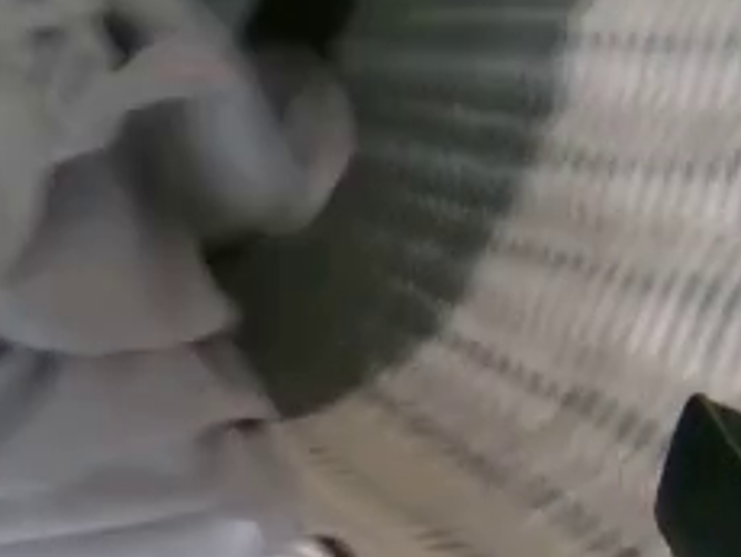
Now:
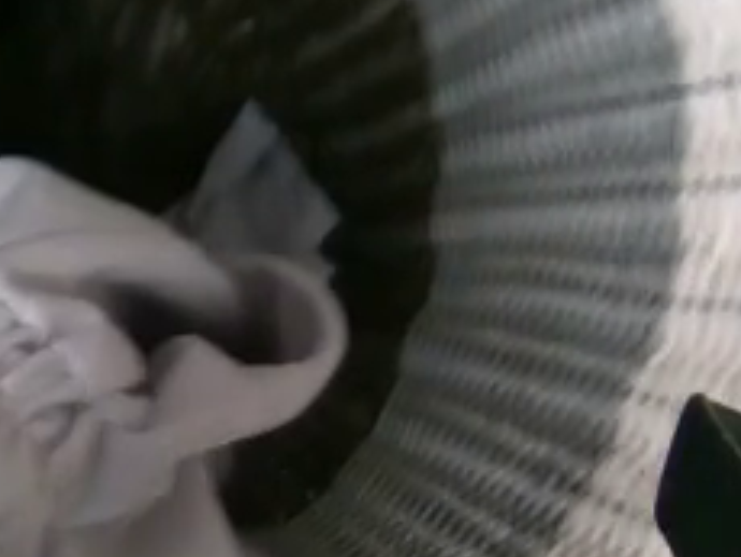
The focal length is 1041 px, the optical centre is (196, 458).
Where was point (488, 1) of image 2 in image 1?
out of view
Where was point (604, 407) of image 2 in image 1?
[550, 63]
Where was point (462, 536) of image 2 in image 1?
[421, 229]
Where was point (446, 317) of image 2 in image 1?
[381, 9]
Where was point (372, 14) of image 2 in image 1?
out of view
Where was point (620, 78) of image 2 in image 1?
out of view
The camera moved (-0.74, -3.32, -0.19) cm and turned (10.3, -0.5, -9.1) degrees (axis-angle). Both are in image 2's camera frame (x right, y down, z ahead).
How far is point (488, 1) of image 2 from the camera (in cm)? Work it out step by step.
Same point in image 1: out of view, so can't triangulate
Depth by eye ≈ 43.1 cm
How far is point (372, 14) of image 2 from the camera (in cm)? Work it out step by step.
Same point in image 1: out of view, so can't triangulate
Depth by eye ≈ 48.8 cm
